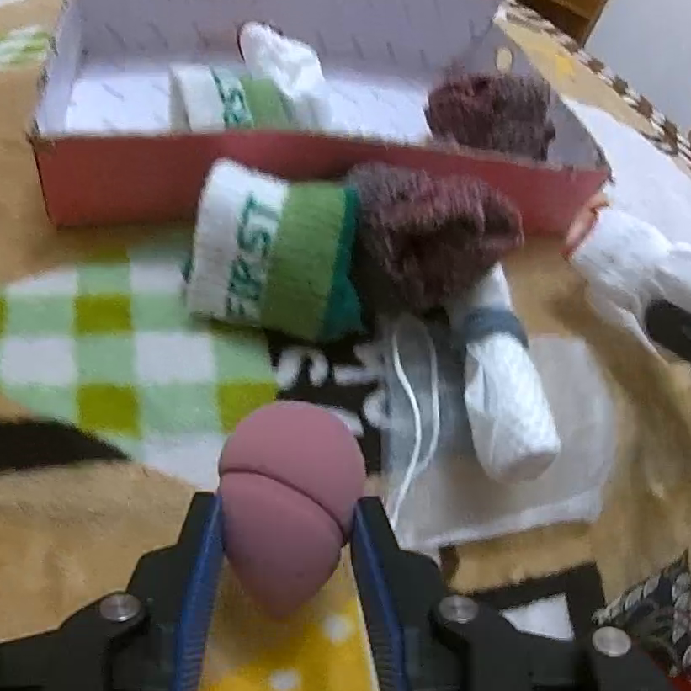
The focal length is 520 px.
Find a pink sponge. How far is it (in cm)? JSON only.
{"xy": [289, 502], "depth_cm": 11.2}
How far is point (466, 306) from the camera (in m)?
0.179
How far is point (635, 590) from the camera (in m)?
0.158
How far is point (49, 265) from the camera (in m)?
0.181
